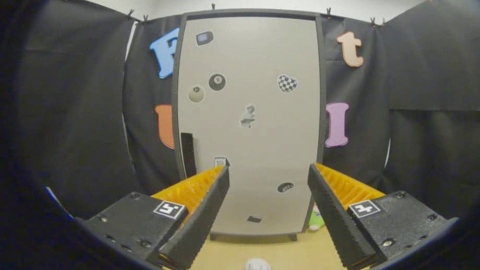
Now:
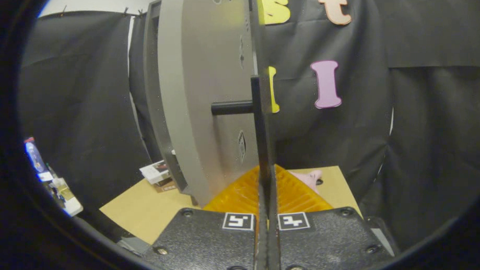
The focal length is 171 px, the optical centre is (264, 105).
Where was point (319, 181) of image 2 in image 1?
hidden
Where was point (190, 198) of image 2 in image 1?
hidden
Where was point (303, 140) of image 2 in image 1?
hidden
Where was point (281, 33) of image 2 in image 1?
hidden
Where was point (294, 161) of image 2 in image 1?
hidden
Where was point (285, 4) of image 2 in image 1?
hidden
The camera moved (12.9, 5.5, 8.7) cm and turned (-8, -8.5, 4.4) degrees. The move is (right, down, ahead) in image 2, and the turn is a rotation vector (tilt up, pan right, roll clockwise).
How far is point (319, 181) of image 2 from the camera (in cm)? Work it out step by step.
Same point in image 1: hidden, so can't triangulate
Estimated depth ≈ 73.4 cm
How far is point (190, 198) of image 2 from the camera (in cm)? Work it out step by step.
Same point in image 1: hidden, so can't triangulate
Estimated depth ≈ 65.2 cm
